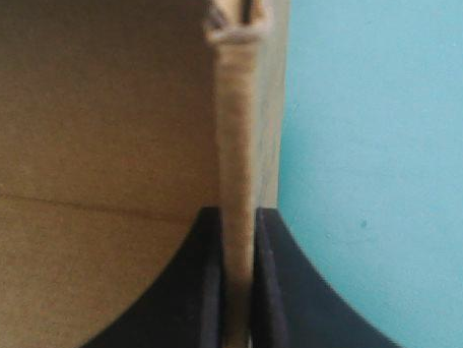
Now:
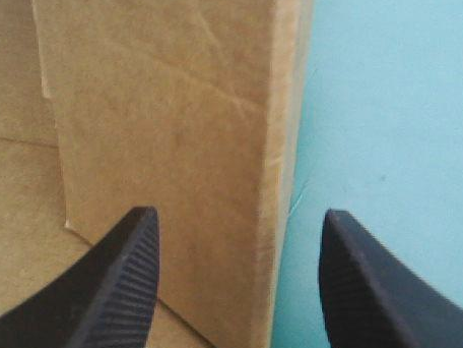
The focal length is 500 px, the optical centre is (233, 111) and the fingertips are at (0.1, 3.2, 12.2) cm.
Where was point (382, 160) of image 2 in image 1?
[364, 202]
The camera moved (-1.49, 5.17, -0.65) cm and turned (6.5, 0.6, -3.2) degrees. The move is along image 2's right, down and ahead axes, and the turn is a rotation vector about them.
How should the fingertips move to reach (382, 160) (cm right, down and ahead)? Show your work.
Same point in image 1: (364, 202)
Lens distortion: small
Corrected for the turn = (364, 202) rotated by (-6.5, -0.6, 3.2) degrees = (355, 269)
Disparity in y = 269 - 160 = 109 px
Pixels from centre = 269 - 111 = 158 px
Depth = (focal length * move down - pixels from centre * move ahead) / disparity = (500 * 5.17 - 158 * (-0.65)) / 109 = (2585 - (-102.7)) / 109 = 2687.7 / 109 = 24.7 cm
Right of the camera = (x - centre x) * depth / focal length = (382 - 233) * 24.7 / 500 = 7.4 cm
Down from the camera = (y - centre y) * depth / focal length = (160 - 111) * 24.7 / 500 = 2.4 cm
From the fingertips = (right, down, depth) - fingertips = (7.4, 2.4, 24.7) - (0.1, 3.2, 12.2) = (7.3, -0.8, 12.5) cm
Between the fingers? no
